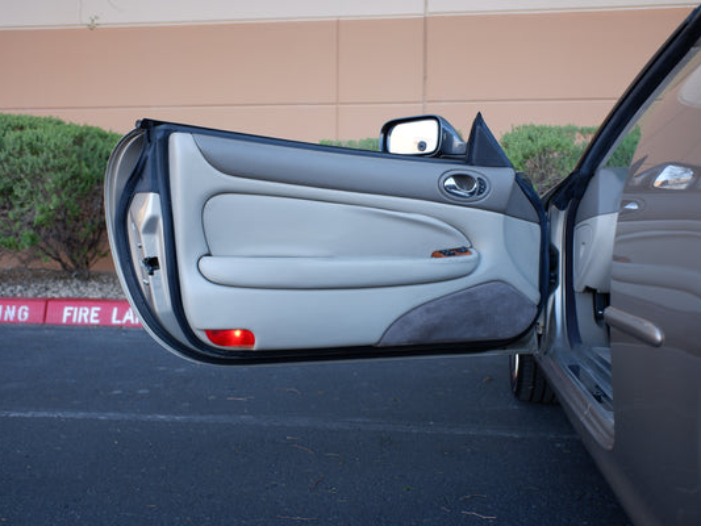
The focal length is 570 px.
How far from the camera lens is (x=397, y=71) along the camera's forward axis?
752 centimetres

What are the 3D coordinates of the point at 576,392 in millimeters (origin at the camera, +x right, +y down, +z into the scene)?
(811, 465, 2050)

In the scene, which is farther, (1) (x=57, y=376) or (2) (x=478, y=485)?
(1) (x=57, y=376)

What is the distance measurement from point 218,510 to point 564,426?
1.79 m

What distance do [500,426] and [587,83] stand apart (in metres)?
5.82

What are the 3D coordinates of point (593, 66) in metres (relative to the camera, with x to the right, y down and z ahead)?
(3.10, -2.50, 7.27)

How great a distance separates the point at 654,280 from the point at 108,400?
304 centimetres

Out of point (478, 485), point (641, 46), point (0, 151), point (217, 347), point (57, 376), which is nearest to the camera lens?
point (217, 347)

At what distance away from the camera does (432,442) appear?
108 inches

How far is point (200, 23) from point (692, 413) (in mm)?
7904

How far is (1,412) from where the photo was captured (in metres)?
3.10

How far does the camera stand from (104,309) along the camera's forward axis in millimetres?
5526

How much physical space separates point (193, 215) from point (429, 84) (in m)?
6.26

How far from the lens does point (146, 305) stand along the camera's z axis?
79.3 inches

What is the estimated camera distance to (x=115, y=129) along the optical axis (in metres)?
7.76

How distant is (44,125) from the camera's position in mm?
6281

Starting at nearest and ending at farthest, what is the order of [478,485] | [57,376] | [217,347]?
1. [217,347]
2. [478,485]
3. [57,376]

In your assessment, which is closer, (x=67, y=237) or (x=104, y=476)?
(x=104, y=476)

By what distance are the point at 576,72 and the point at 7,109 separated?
767 cm

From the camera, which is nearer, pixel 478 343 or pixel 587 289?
pixel 478 343

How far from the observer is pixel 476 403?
3.31 meters

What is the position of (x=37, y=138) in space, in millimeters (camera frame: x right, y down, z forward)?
(-3244, -1288, 5865)

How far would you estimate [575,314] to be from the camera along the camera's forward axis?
2.51m
